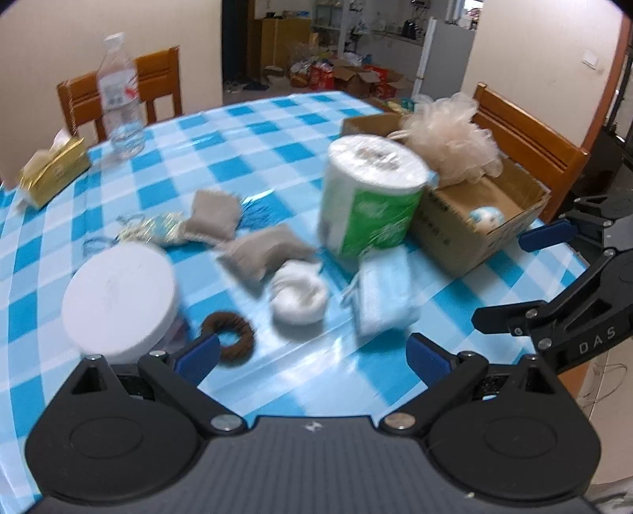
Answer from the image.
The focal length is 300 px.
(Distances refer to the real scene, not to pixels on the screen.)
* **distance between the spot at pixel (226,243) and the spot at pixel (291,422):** 9.6 inches.
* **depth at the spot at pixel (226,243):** 11.2 inches.
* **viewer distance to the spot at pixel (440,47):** 63.7 inches.
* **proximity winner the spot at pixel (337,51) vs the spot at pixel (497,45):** The spot at pixel (497,45).
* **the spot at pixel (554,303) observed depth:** 4.4 inches.
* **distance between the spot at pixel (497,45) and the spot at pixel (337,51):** 105.2 inches.
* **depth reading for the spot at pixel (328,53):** 125.4 inches.
